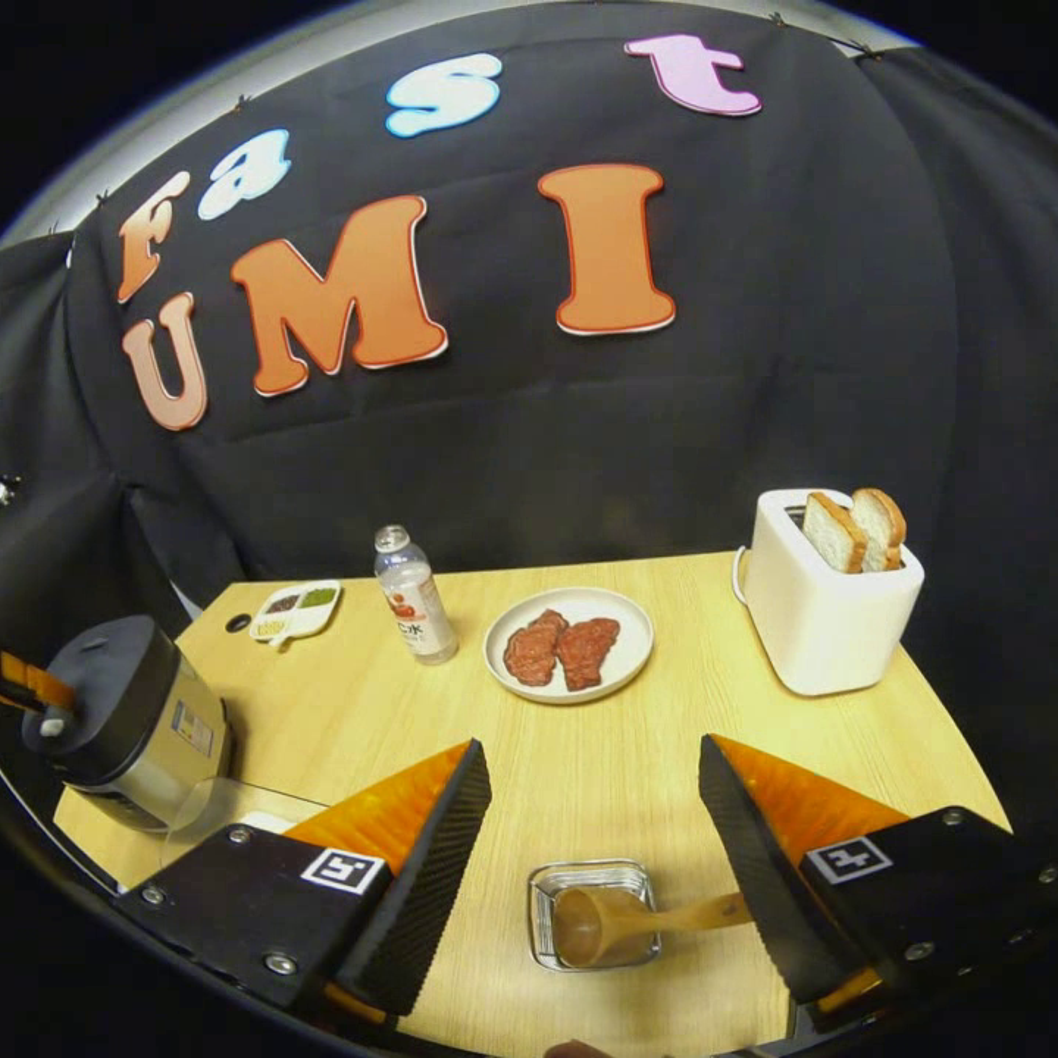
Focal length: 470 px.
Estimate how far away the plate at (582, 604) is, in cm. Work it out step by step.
True span ≈ 19.9 cm
Edges: (484, 645), (651, 645)
Span in the image = 651 − 484 = 167 px
Depth = focal length × true span / span in the image = 470 × 19.9 / 167 = 56.0 cm
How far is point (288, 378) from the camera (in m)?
0.620
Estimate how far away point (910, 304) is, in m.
0.508
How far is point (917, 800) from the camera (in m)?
0.267
